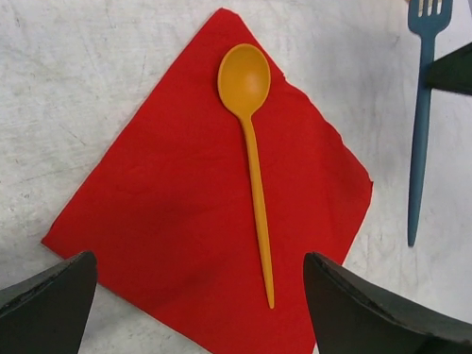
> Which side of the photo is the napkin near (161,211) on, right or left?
left
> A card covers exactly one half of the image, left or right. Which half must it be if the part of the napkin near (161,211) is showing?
right
